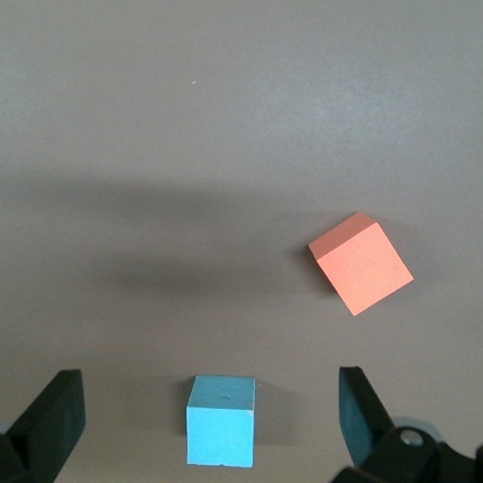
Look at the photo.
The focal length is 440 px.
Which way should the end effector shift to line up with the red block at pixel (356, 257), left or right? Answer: Right
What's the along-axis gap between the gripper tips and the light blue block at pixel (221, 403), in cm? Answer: Approximately 22.4 centimetres
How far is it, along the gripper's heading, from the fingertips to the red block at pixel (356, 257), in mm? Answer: Approximately 197 millimetres
